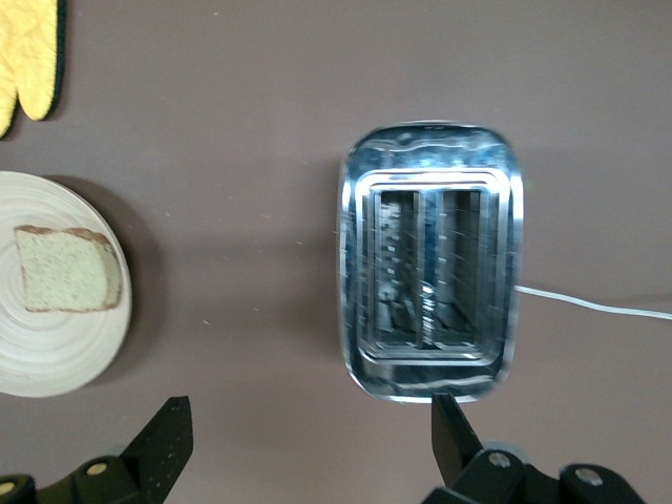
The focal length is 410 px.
**distance camera the spot at pixel (x=419, y=124)
Answer in inches. Round it.**
13 inches

**Using depth, how far is the plate @ (x=53, y=352) from the spot at pixel (x=68, y=184)? Answer in inches. Round it.**
9 inches

**Please estimate how far the spot at pixel (x=578, y=352) lies from the spot at pixel (x=419, y=124). Answer in inches. Round it.**
16 inches

**Which one is less deep in the scene, the plate @ (x=53, y=352) or the spot at pixel (x=552, y=54)?**
the spot at pixel (x=552, y=54)

**I'd like to know the distance between the spot at pixel (x=25, y=274) and the spot at pixel (x=552, y=54). Answer in inches. Round it.**
29 inches

